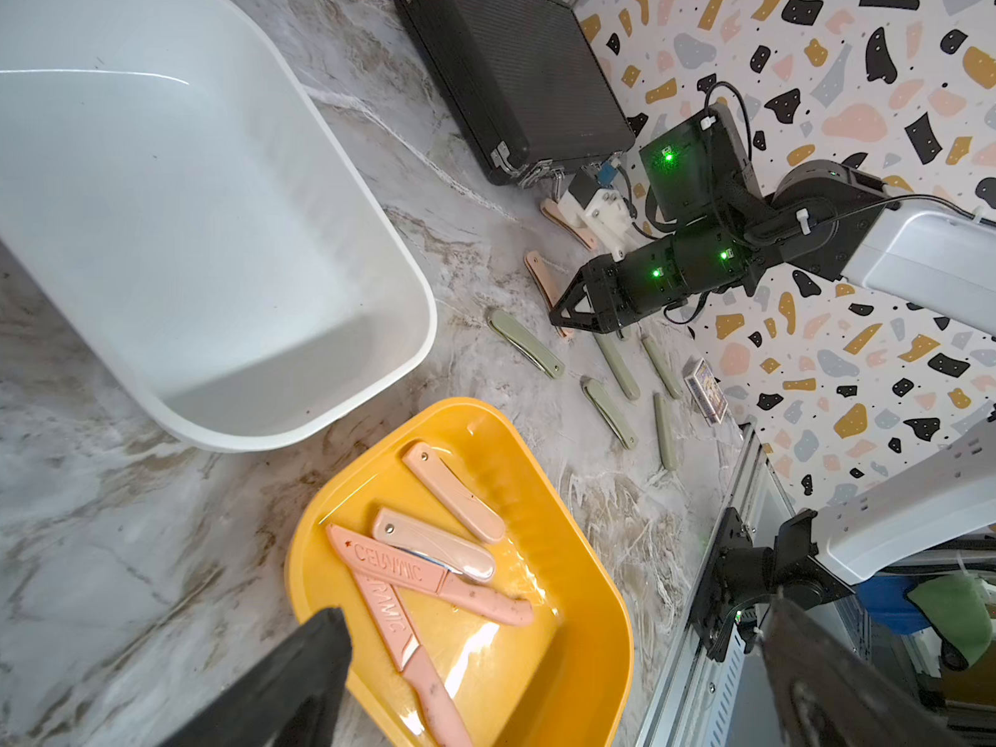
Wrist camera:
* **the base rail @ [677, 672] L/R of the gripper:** right
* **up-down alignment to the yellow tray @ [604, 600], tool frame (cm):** down 19.9
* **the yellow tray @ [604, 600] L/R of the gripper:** right
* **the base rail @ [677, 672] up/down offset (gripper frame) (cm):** down 36.8
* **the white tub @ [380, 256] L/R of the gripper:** left
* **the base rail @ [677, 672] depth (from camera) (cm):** 44.8
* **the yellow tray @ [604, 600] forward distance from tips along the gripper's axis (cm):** 16.1
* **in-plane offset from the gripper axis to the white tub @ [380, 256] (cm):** left 12.0, then up 3.3
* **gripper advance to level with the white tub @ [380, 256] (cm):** 23.0
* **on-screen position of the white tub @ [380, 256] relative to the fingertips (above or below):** above
